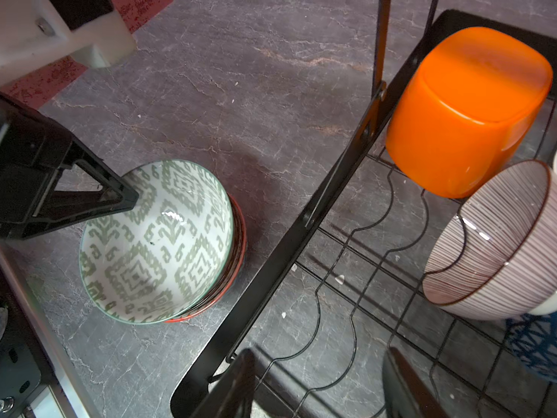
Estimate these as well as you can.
* **width (the plain orange rounded-square bowl at [475, 93]):** 9cm.
* **line length the striped bowl at [506, 266] to the green-patterned bowl at [154, 251]:** 26cm.
* **greater camera distance (the green-patterned bowl at [154, 251], the plain orange rounded-square bowl at [475, 93]):** The green-patterned bowl.
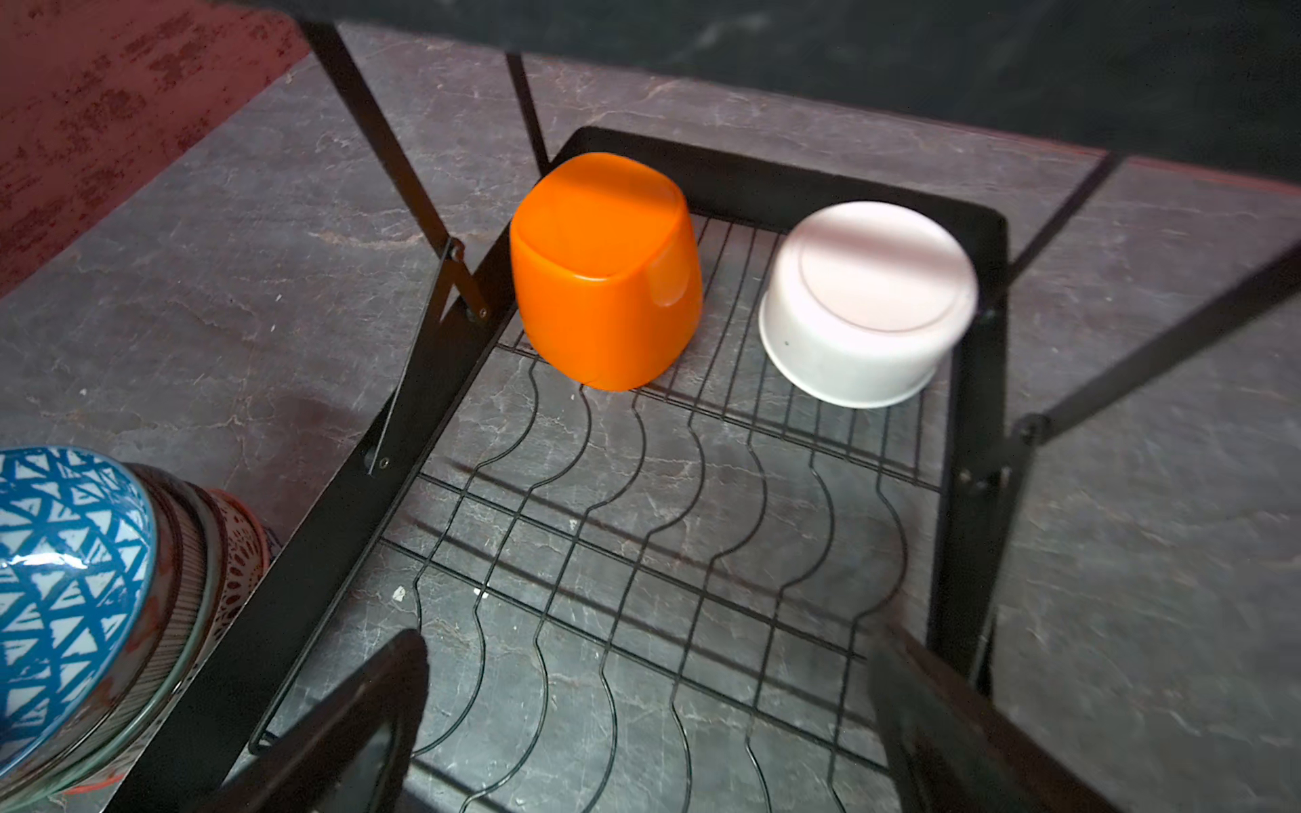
* **width (the orange bowl at [603, 241]):** 10cm.
* **line length the orange bowl at [603, 241] to the white bowl at [869, 297]:** 14cm.
